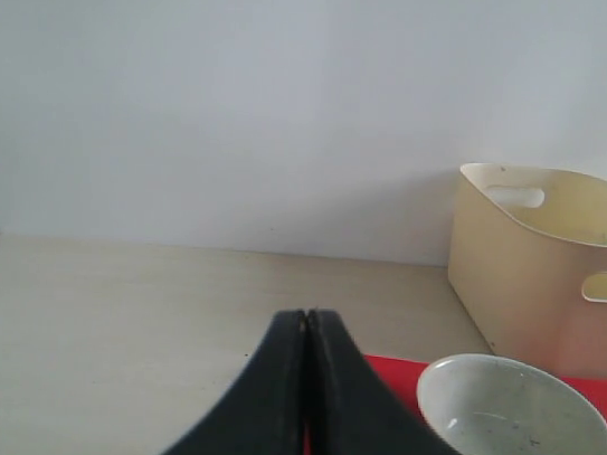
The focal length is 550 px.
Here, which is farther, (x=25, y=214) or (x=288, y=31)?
(x=25, y=214)

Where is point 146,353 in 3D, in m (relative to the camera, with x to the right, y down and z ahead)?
(-0.141, 0.113, 0.503)

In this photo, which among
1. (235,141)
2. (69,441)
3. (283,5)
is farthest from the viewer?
(235,141)

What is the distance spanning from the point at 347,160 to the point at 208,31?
0.219 meters

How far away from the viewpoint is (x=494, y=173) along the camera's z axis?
671 millimetres

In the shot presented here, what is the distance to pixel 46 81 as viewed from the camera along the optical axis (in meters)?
0.631

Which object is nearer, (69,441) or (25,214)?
(69,441)

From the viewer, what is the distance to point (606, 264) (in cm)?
45.2

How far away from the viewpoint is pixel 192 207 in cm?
69.5

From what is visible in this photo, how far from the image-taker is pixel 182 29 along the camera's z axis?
1.988 ft

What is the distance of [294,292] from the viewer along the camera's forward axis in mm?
630

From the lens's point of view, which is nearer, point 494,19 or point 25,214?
point 494,19

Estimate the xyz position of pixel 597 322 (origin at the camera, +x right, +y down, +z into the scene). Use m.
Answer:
(0.255, 0.082, 0.486)

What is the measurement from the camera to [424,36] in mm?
607

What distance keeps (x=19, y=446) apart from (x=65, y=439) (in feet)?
0.098

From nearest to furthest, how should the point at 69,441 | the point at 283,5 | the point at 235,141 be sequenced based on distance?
1. the point at 69,441
2. the point at 283,5
3. the point at 235,141

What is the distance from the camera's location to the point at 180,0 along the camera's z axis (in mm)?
591

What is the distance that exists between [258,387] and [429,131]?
60.9 centimetres

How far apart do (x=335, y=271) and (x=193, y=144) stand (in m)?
0.234

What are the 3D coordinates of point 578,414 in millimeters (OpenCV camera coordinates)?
(193, 130, 395)

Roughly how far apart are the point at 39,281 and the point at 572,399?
52.2cm

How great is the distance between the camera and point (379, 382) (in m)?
0.088

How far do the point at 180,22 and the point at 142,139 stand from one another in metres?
0.145
